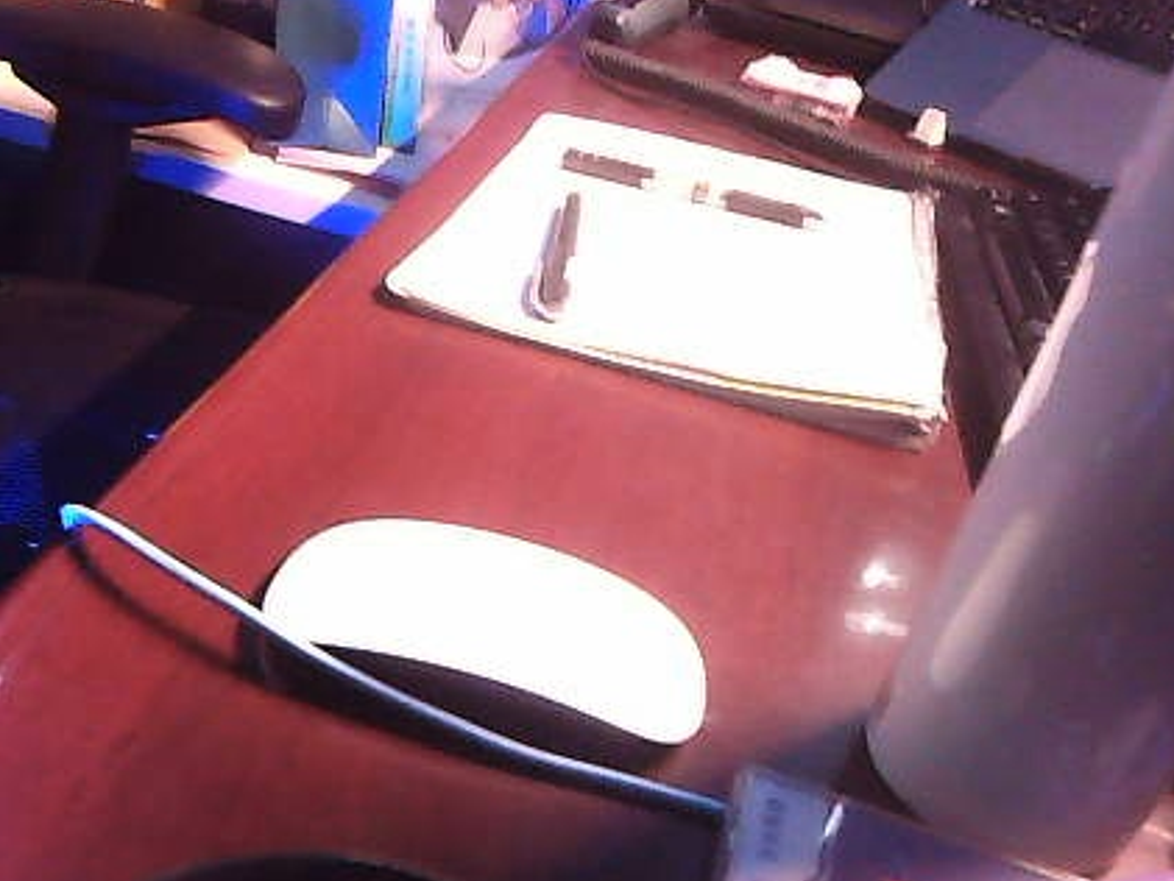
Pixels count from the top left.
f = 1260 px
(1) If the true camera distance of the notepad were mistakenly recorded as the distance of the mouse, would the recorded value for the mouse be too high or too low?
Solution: too high
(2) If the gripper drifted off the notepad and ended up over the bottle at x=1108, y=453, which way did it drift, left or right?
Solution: right
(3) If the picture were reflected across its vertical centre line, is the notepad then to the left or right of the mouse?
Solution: left
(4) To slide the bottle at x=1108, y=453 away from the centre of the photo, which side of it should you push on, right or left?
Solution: left
